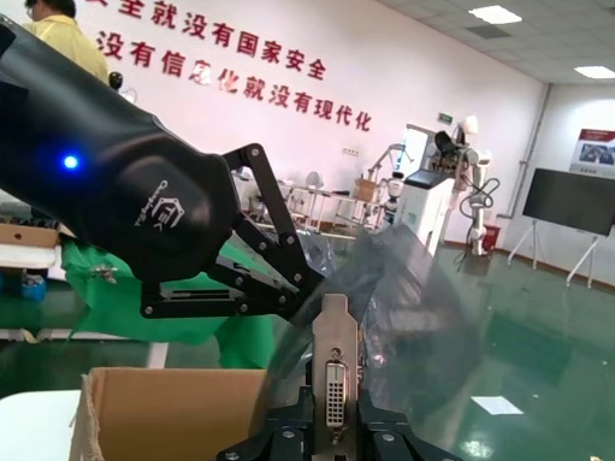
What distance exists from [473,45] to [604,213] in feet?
10.89

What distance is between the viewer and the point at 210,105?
6.32 metres

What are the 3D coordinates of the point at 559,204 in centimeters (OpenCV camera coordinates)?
(385.2, -40.6, 717.5)

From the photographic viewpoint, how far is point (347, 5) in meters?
6.85

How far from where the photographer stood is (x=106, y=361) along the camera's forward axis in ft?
7.27

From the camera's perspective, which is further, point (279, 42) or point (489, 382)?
point (279, 42)

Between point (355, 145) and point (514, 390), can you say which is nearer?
point (514, 390)

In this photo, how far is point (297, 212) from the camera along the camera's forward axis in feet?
22.08

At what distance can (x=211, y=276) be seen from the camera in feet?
0.87

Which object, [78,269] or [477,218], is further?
[477,218]

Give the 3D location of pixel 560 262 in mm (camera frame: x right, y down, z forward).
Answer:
(3976, 512, 7374)

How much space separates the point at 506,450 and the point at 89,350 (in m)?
2.02

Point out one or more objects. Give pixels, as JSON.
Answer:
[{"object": "graphics card", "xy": [332, 383]}]

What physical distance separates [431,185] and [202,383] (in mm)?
2880

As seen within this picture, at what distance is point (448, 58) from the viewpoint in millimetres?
7686

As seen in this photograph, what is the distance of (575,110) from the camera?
770.7 centimetres

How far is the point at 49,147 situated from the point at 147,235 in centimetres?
6.1

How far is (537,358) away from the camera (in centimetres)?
355.2
